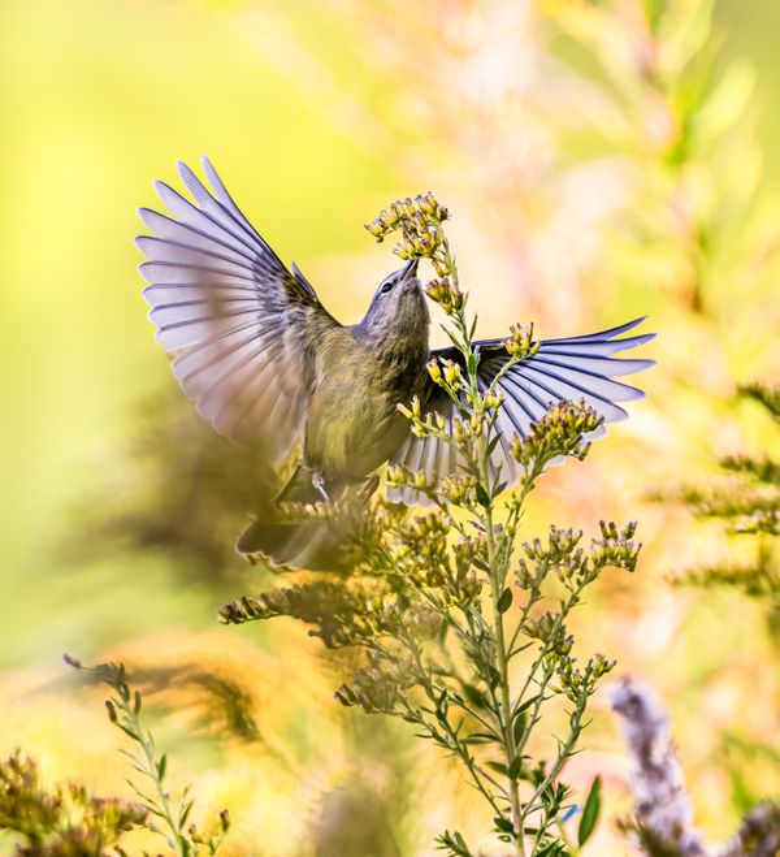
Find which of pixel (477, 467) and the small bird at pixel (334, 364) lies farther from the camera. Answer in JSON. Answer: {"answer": "small bird at pixel (334, 364)"}
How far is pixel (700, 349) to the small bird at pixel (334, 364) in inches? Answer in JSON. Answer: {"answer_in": 6.8}
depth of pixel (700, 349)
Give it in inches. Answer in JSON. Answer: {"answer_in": 29.4}
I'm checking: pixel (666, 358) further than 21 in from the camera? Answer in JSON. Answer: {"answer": true}
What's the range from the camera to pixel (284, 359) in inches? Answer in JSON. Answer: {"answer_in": 26.4}
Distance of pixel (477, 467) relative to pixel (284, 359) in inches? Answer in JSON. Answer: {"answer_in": 9.3}
